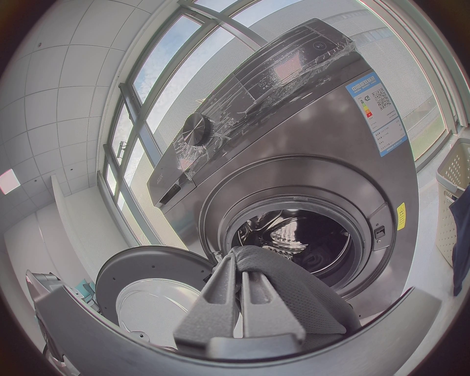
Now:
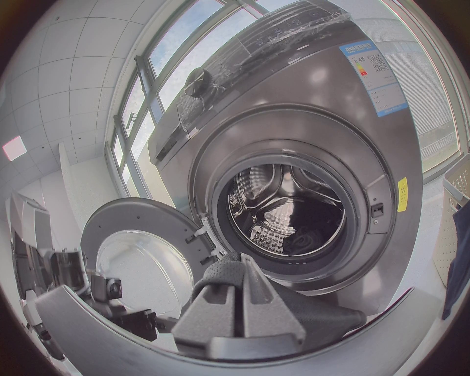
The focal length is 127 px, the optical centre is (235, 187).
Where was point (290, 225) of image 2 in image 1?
[296, 239]
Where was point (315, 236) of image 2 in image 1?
[323, 252]
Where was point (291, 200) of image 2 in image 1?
[295, 219]
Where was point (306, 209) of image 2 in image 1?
[310, 224]
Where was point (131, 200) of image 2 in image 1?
[143, 249]
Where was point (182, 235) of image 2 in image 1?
[199, 276]
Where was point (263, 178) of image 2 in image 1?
hidden
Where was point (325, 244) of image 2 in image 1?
[334, 260]
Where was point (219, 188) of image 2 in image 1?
[232, 231]
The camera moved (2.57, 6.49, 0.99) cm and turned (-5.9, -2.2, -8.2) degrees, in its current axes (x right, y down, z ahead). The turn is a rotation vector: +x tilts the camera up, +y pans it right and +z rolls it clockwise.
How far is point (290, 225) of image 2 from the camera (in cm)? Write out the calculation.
Match in image 1: (296, 239)
Lens distortion: too large to triangulate
Estimated depth: about 53.6 cm
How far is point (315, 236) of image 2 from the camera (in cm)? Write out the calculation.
Match in image 1: (323, 252)
Lens distortion: too large to triangulate
Estimated depth: about 31.8 cm
